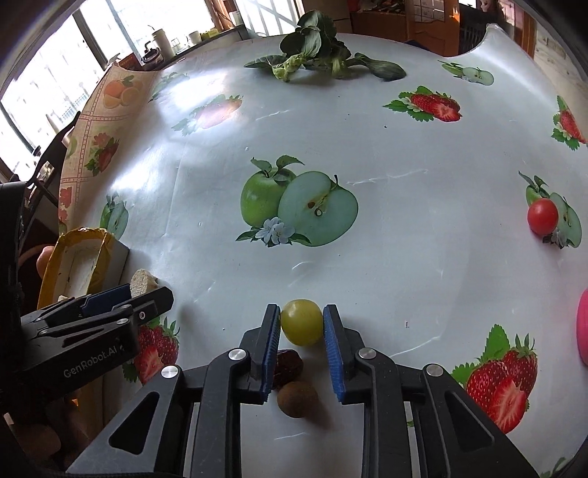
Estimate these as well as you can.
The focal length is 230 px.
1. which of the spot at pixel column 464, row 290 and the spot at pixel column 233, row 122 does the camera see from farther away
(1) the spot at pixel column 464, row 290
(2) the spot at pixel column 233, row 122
2
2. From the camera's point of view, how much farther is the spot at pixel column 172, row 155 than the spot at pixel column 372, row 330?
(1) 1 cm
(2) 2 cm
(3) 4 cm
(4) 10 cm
4
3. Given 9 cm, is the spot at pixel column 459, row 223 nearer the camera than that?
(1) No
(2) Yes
1
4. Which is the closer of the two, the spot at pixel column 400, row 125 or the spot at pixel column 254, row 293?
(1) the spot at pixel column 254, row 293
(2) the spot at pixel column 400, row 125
1
